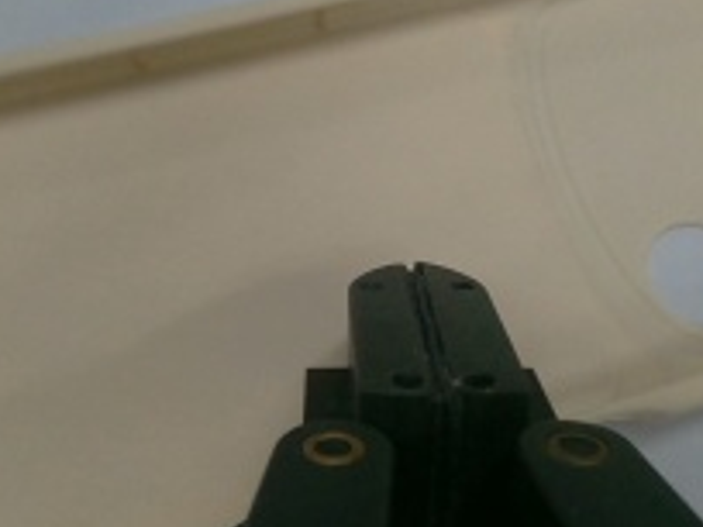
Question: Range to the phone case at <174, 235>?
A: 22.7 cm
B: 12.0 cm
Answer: B

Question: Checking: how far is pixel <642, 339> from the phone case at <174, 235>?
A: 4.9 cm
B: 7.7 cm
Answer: B

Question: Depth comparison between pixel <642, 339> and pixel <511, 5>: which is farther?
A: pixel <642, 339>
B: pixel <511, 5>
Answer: B

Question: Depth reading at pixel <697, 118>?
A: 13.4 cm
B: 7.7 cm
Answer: A

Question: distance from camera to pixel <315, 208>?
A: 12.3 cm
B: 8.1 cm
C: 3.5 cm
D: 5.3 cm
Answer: A

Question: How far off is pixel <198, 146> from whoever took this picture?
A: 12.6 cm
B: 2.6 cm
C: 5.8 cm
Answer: A

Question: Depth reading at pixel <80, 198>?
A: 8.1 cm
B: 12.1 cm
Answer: B

